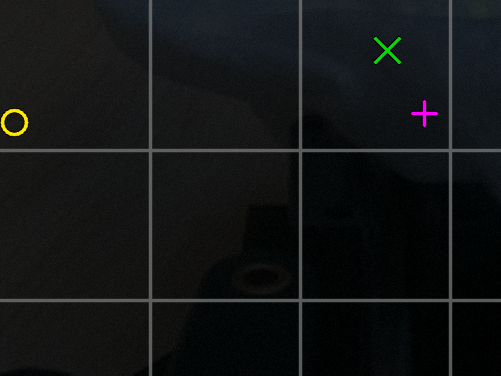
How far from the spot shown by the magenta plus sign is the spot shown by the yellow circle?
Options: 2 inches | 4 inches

4 inches

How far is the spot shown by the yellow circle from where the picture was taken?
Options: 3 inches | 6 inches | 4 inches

6 inches

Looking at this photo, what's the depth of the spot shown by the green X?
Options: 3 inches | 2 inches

3 inches

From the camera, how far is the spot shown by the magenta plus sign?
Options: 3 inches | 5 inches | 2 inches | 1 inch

3 inches

